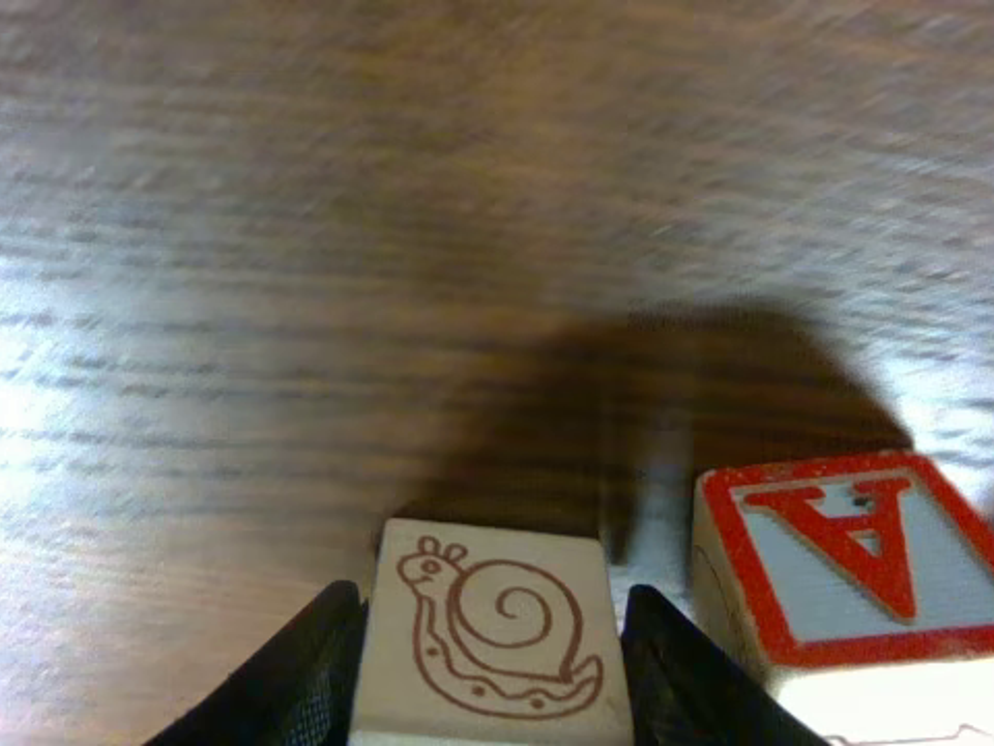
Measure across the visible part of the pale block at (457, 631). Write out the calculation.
Physical span: about 3.0 cm
Edge pixels: (366, 632), (615, 630)
Apparent span = sqrt((615 - 366)^2 + (632 - 630)^2) = 249 px
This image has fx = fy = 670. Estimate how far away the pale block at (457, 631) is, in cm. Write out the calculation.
Depth = focal length * physical span / apparent span = 670 * 3.0 / 249 = 8.1 cm
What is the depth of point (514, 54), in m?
0.063
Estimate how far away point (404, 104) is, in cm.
6.5
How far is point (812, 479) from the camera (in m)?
0.084
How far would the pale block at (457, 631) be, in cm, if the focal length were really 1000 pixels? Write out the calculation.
Depth = focal length * physical span / apparent span = 1000 * 3.0 / 249 = 12.0 cm
